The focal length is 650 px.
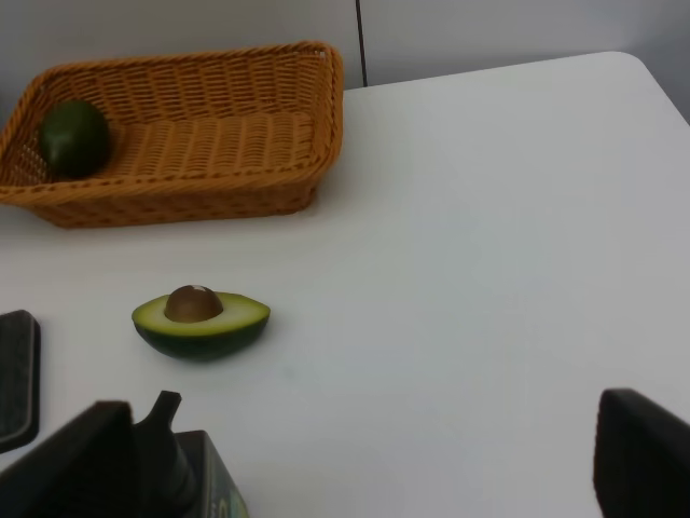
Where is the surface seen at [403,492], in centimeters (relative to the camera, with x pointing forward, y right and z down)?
(38.2, 3.6, 13.3)

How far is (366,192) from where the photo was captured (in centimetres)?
56.5

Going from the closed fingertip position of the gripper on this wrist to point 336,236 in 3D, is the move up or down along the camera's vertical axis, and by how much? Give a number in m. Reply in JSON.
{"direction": "up", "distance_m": 0.053}

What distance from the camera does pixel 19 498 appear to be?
8.8cm

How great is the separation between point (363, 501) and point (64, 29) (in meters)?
0.533

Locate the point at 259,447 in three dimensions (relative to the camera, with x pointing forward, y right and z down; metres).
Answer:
(0.412, -0.053, 0.116)

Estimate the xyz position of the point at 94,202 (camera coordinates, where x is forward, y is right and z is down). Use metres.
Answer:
(0.518, -0.196, -0.049)

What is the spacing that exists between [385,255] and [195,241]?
0.530 feet

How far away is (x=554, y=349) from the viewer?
1.431 feet

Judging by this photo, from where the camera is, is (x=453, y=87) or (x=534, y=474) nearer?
(x=534, y=474)

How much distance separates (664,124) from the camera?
1.912 ft

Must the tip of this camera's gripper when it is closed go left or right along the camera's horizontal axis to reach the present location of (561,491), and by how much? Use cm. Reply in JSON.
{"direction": "right", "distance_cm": 11.9}

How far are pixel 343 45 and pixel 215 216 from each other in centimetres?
23.7

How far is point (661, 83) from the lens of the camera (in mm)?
702

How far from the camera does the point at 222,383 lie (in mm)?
447

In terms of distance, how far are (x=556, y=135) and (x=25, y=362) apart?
47.2 centimetres

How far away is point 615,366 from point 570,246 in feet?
0.354

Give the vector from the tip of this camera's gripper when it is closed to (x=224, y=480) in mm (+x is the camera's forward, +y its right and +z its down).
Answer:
(211, -64, 79)

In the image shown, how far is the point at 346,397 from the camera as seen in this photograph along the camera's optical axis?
1.405 feet

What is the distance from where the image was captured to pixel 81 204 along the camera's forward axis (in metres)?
0.522

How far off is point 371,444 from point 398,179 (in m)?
0.252

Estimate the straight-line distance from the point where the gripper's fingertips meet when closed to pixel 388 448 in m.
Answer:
0.295

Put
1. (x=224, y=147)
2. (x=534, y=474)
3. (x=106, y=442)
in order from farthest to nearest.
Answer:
(x=224, y=147), (x=534, y=474), (x=106, y=442)

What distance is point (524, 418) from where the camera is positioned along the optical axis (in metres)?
0.405

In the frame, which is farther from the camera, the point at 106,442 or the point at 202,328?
the point at 202,328

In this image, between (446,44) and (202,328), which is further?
(446,44)

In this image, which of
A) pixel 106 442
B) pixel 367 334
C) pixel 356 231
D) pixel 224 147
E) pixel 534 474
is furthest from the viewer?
pixel 224 147
